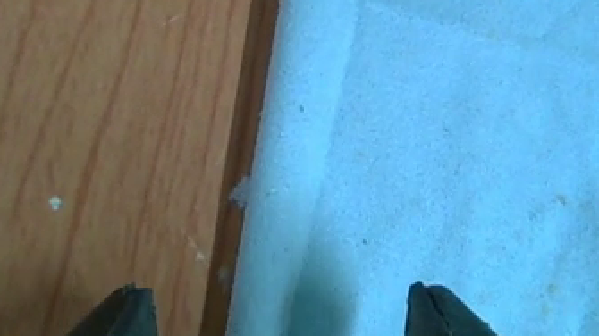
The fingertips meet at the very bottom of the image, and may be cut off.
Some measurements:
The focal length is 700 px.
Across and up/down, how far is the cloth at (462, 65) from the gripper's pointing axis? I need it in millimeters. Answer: 30 millimeters to the right, then 23 millimeters up.
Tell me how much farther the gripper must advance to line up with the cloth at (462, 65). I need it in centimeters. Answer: Approximately 3.7 centimeters.
